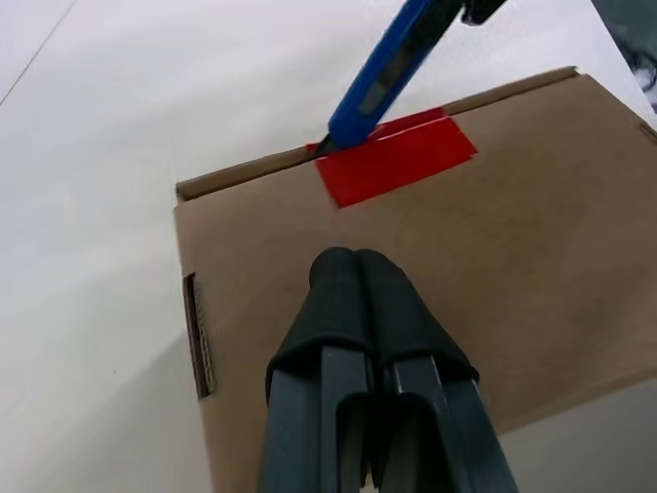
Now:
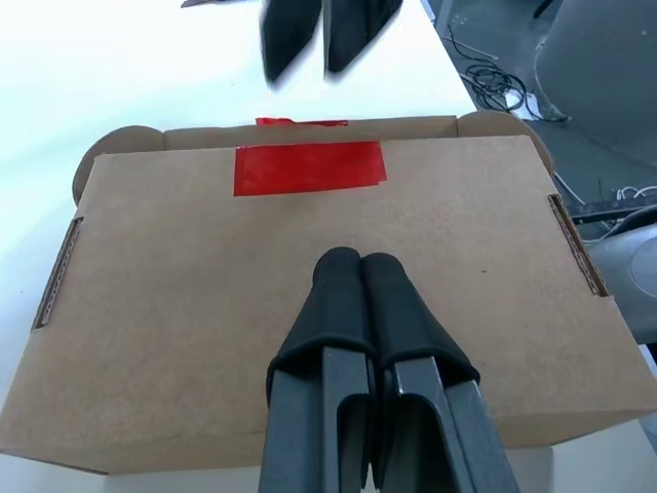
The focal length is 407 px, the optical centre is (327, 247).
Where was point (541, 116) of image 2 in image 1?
out of view
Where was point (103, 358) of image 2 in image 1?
hidden
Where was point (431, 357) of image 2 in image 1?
on the gripper
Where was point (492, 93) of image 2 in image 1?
hidden
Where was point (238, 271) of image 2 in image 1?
hidden
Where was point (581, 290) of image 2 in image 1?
out of view
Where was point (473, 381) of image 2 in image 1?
on the gripper
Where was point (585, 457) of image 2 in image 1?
out of view
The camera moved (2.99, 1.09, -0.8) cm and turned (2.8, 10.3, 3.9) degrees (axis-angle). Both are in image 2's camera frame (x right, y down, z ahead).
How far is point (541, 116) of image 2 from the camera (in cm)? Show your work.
In image 1: out of view, so can't triangulate
Estimated depth ≈ 125.1 cm
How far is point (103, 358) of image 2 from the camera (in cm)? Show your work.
In image 1: hidden, so can't triangulate
Estimated depth ≈ 10.3 cm
